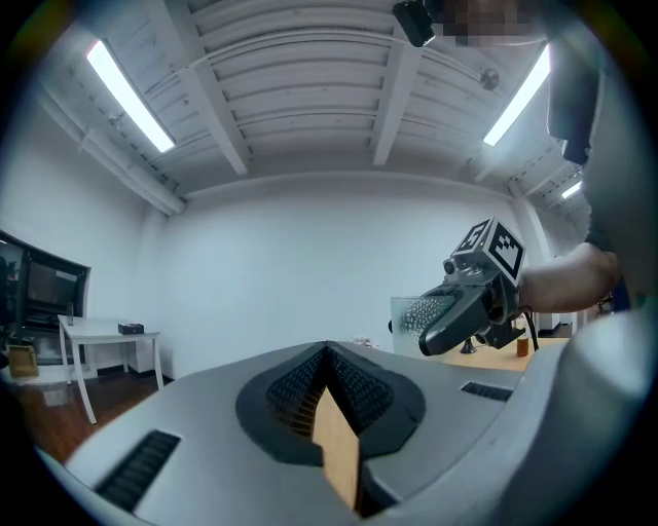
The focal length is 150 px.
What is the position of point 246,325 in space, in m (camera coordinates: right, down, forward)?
(-0.782, 0.616, 1.324)

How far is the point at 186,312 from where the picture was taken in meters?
1.36

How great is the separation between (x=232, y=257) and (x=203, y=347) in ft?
3.42

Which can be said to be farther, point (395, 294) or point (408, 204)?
point (408, 204)

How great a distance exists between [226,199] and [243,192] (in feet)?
0.80

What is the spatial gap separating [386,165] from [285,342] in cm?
209.2

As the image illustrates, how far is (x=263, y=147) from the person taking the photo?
1452 millimetres

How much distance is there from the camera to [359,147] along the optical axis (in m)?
1.54

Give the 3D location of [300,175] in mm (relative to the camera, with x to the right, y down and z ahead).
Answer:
(-293, -926, 1530)

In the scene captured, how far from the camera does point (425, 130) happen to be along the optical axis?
1232 millimetres

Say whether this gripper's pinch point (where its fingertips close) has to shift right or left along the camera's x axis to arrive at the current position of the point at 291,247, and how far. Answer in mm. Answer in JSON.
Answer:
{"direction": "left", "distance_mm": 369}

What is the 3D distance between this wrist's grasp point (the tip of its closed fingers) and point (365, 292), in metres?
1.32

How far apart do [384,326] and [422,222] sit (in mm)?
1150

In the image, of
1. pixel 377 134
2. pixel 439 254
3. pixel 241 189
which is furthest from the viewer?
pixel 241 189

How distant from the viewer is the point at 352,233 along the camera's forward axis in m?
1.51

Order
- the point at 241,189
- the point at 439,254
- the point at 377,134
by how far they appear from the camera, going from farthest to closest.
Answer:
the point at 241,189 → the point at 439,254 → the point at 377,134

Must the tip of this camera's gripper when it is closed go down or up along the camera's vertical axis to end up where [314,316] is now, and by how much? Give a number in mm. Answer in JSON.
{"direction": "down", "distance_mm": 446}

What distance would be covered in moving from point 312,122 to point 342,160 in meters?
0.52

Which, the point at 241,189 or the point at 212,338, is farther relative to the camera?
the point at 241,189

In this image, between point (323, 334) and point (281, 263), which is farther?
point (281, 263)

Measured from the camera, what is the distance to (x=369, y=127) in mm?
1292

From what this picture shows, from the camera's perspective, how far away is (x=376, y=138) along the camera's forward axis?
4.141ft

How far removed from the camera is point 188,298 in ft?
4.59

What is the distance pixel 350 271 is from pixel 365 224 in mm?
512

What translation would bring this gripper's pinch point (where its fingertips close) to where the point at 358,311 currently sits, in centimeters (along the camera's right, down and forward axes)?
(26.1, 39.9, 121.8)

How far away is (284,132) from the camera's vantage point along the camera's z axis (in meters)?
1.30

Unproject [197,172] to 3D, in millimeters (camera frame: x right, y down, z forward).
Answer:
(-1752, -1204, 1550)
